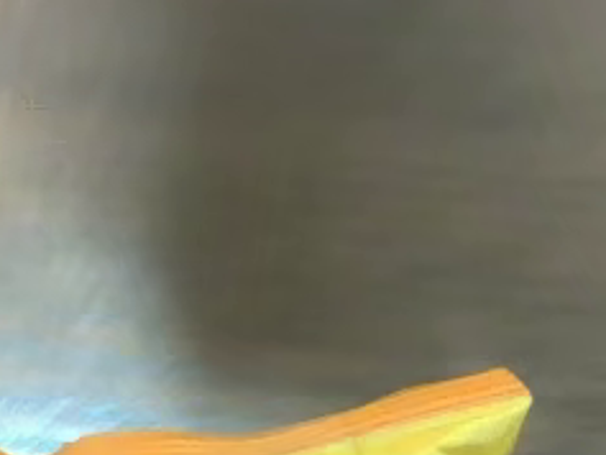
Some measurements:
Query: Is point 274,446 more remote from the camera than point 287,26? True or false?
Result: false
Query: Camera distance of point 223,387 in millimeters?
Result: 183
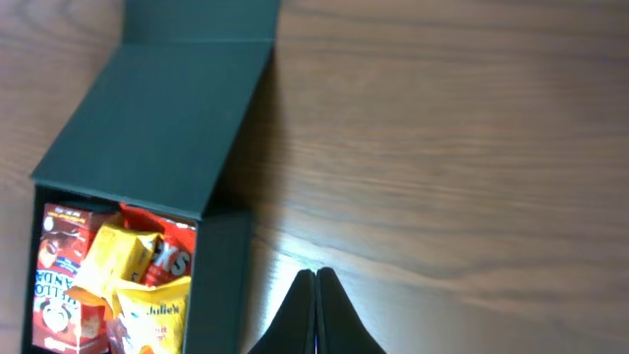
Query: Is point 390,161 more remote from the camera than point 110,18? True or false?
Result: false
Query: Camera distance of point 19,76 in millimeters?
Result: 436
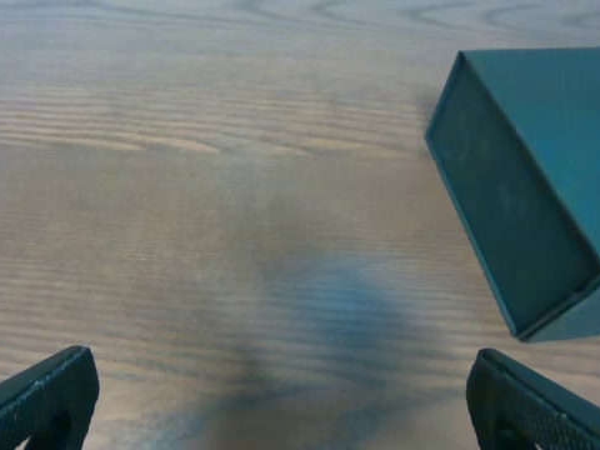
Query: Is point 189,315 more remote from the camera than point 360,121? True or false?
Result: false
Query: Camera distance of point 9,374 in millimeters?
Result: 212
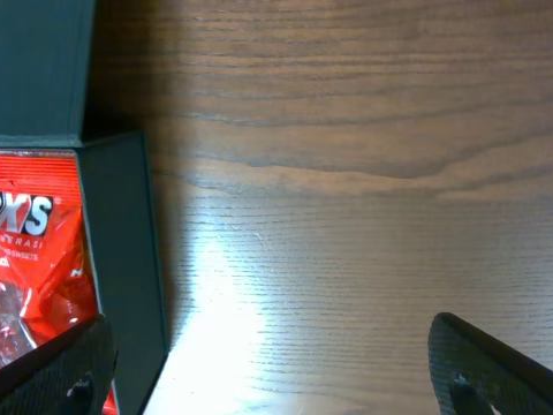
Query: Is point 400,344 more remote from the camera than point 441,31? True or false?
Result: true
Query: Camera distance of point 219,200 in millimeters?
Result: 256
